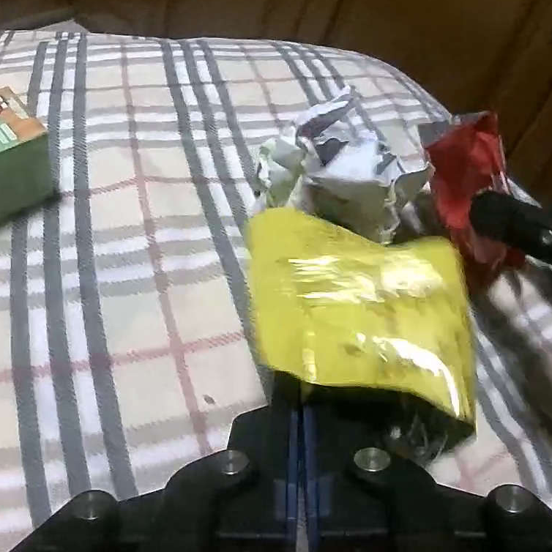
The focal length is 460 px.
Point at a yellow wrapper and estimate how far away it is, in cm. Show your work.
Location: (349, 309)
Edge pixels: (253, 297), (470, 341)
Span in the image = sqrt((470 - 253)^2 + (341 - 297)^2) = 221 px
Physical span ≈ 4.7 cm
Depth = focal length * physical span / span in the image = 460 * 4.7 / 221 = 9.8 cm
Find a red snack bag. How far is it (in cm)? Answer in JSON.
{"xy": [467, 159], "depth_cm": 16.7}
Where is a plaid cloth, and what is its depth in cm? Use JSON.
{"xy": [28, 381], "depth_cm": 10.8}
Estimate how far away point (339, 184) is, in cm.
13.9
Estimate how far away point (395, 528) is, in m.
0.060
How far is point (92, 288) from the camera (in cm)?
13.4
